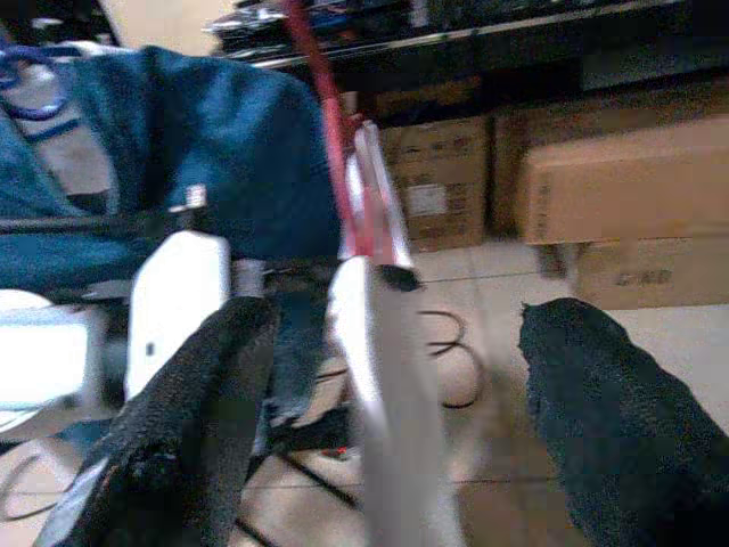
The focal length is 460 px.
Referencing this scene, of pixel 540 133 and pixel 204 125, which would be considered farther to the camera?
pixel 540 133

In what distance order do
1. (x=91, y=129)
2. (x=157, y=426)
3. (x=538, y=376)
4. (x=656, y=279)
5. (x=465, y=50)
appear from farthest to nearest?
(x=656, y=279)
(x=465, y=50)
(x=91, y=129)
(x=538, y=376)
(x=157, y=426)

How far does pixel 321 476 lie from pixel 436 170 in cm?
72.0

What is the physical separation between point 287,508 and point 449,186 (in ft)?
2.586

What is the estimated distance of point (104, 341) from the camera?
0.181m

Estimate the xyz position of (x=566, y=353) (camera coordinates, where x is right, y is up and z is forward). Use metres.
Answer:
(0.036, -0.015, 0.080)

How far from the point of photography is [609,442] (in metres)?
0.067

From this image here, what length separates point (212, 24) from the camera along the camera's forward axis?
826mm

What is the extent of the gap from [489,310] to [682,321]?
0.405m

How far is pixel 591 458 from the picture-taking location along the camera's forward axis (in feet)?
0.231

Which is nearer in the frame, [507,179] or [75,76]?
[75,76]

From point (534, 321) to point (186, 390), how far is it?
0.221 feet

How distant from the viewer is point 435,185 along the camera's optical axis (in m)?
1.124

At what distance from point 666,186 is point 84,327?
37.27 inches

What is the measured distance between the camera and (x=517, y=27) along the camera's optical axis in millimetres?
649

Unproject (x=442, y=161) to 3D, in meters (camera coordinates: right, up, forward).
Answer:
(0.187, 0.253, 1.078)

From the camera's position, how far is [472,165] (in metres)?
1.081

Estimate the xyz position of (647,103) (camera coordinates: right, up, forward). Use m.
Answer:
(0.551, 0.322, 0.883)

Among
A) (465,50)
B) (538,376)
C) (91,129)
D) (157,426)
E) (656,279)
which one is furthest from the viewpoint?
(656,279)

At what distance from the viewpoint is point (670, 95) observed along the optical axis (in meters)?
0.883

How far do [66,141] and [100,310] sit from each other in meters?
0.172

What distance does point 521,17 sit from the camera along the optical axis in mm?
646

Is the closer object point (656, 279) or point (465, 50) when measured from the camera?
point (465, 50)
